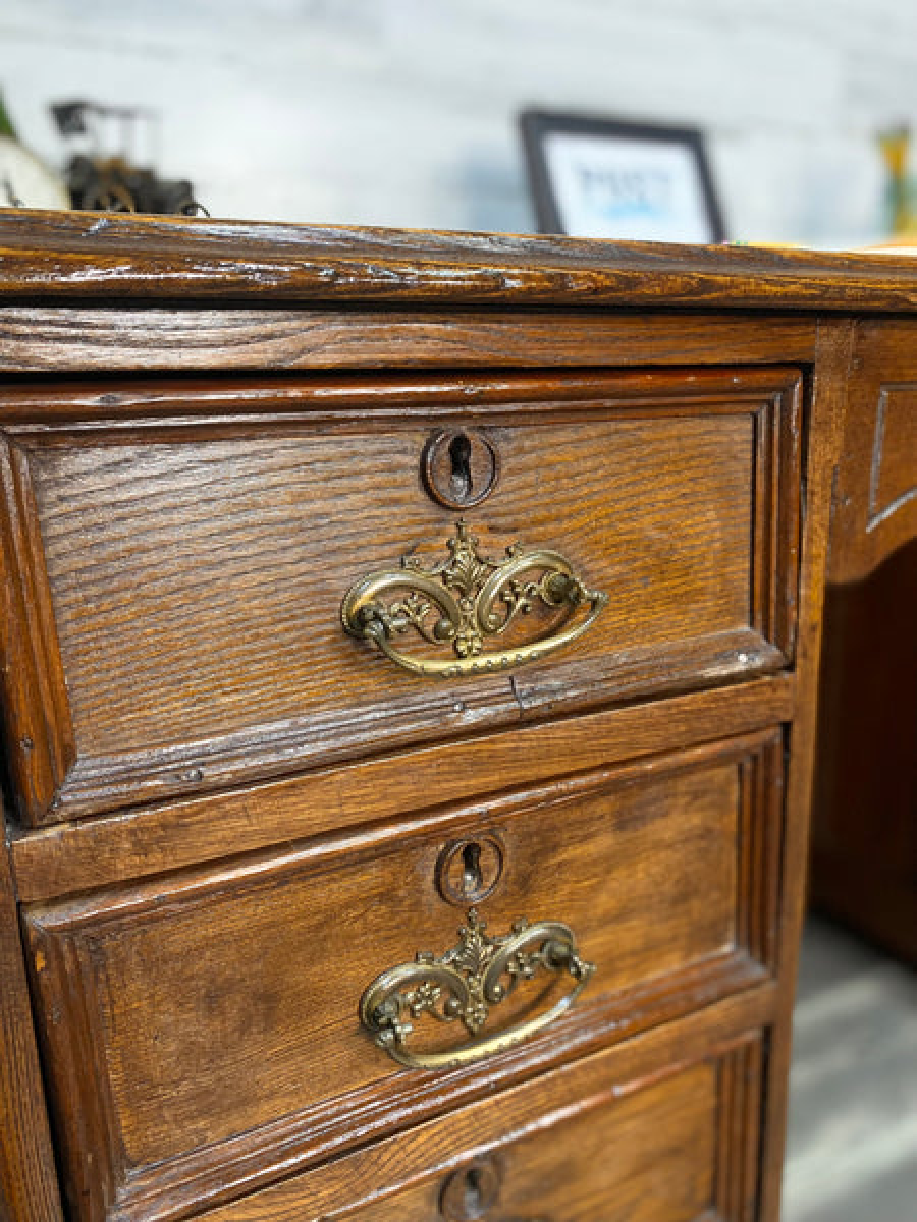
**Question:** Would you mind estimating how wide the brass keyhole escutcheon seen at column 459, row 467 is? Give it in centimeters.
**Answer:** 3.0 cm

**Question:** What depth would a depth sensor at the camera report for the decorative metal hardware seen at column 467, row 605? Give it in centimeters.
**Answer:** 52.2 cm

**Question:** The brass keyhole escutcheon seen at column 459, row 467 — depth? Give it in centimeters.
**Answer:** 51.6 cm

